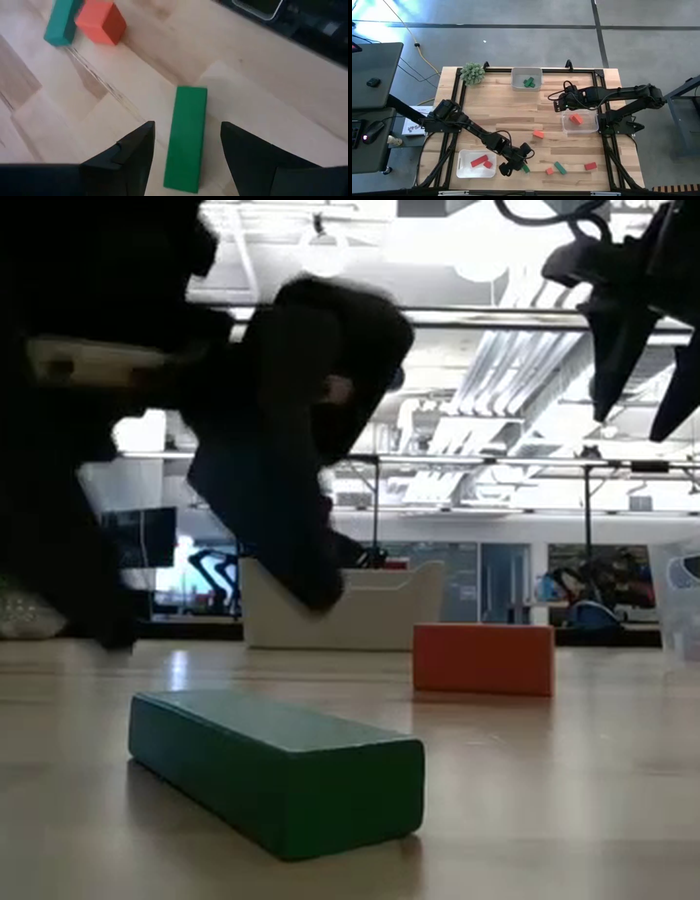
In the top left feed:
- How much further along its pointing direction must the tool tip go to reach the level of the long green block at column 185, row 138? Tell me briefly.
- Roughly 10 mm.
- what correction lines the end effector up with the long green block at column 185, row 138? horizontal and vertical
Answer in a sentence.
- Move the gripper 3 mm to the left and 12 mm down.
